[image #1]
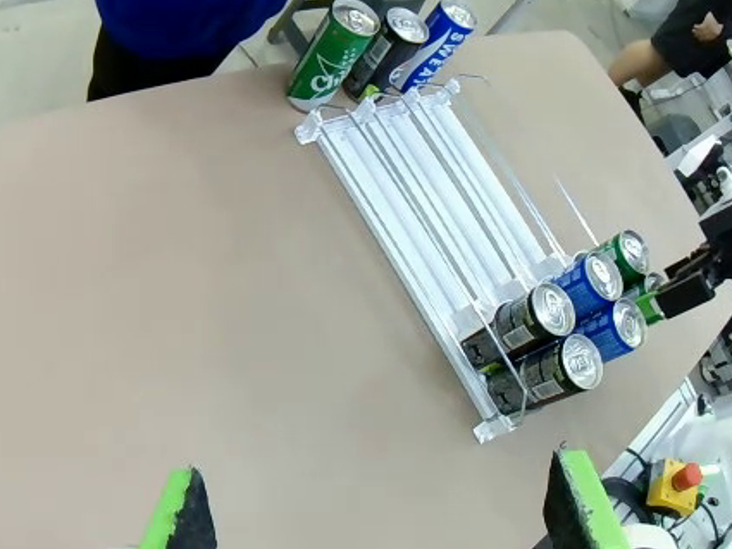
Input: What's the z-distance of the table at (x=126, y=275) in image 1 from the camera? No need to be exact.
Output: Along the camera's viewing axis, the table at (x=126, y=275) in image 1 is 503 millimetres out.
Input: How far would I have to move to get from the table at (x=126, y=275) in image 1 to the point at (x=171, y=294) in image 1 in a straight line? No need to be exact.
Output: Taking depth into account, the table at (x=126, y=275) in image 1 and the point at (x=171, y=294) in image 1 are 42 millimetres apart.
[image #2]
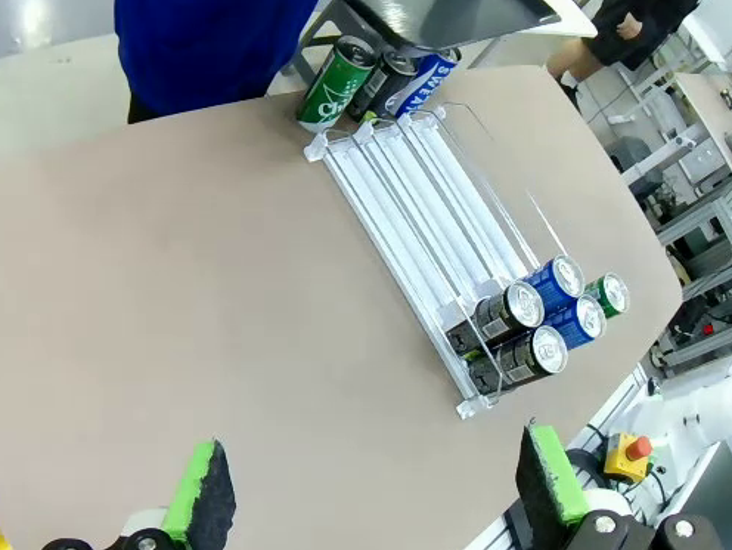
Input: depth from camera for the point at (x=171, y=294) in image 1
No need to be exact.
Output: The depth of the point at (x=171, y=294) in image 1 is 517 millimetres.
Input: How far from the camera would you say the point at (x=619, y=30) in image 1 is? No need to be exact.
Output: The z-distance from the camera to the point at (x=619, y=30) in image 1 is 3473 millimetres.
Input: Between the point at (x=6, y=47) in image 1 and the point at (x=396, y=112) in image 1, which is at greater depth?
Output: Comparing how far the point at (x=6, y=47) in image 1 and the point at (x=396, y=112) in image 1 are from the camera, the farther is the point at (x=6, y=47) in image 1.
